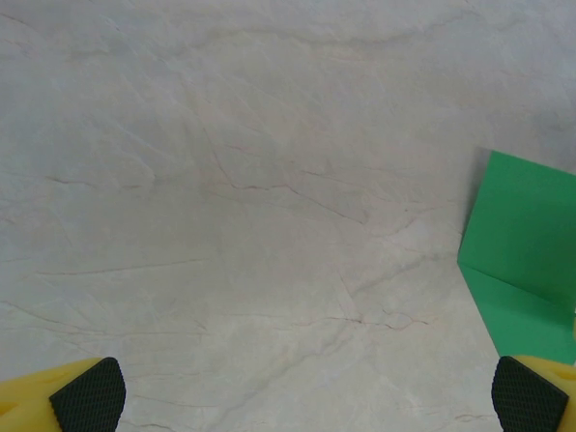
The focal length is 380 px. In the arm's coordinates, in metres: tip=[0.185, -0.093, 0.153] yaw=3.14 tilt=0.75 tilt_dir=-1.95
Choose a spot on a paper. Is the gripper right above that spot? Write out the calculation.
Paper: pixel (530, 253)
Going straight down, the gripper lands at: (227, 346)
Offset right in the image ~ 0.239 m
Offset up in the image ~ 0.066 m
Image right, in the arm's axes = (cos(yaw), sin(yaw)) = (cos(3.14), sin(3.14)) = (-1.000, 0.002)
Image up, in the arm's axes = (-sin(yaw), cos(yaw)) = (-0.002, -1.000)
Move = offset right * image right + offset up * image up = 0.239 * (-1.000, 0.002) + 0.066 * (-0.002, -1.000) = (-0.239, -0.066) m
Goal = tip + move = (0.185, -0.093) + (-0.239, -0.066) = (-0.054, -0.159) m
Distance to move = sqrt((-0.239)**2 + (-0.066)**2) = 0.248 m
Lined up (within 0.02 m)? 0.248 >= 0.02, so no
